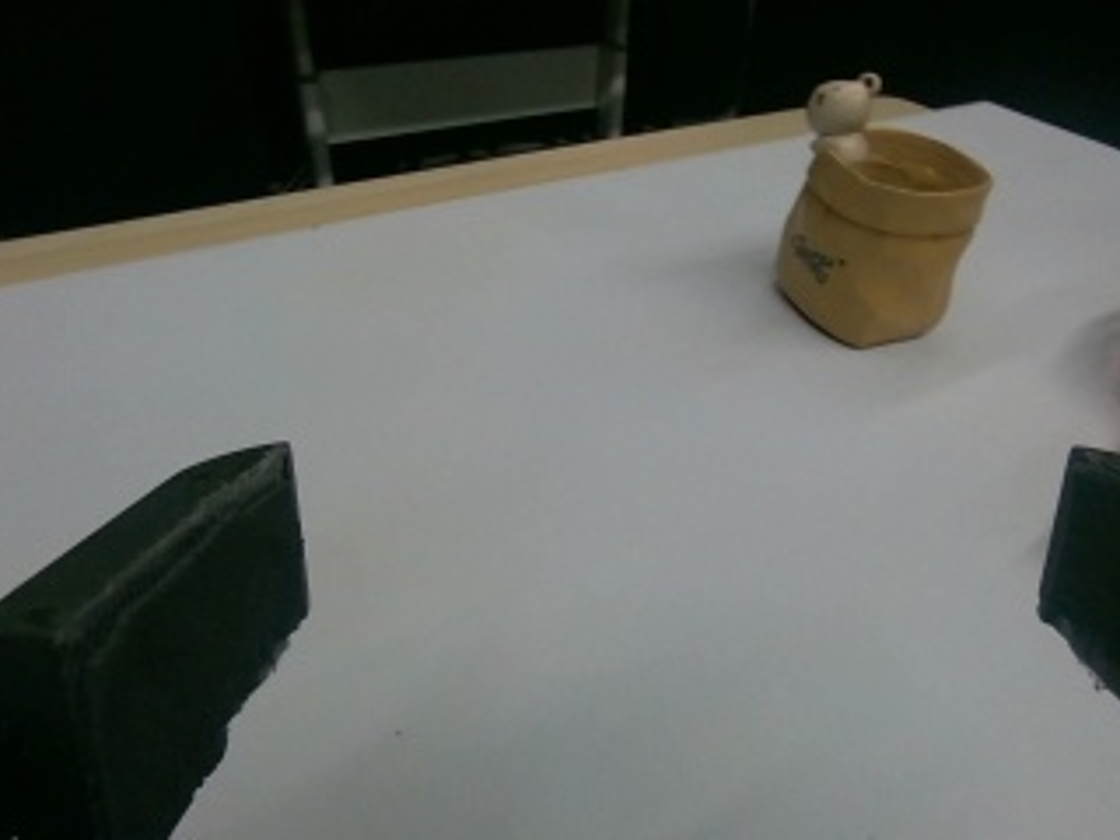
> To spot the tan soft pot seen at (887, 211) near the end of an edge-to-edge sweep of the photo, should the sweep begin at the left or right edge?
left
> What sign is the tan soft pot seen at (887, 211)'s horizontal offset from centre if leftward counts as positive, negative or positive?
negative
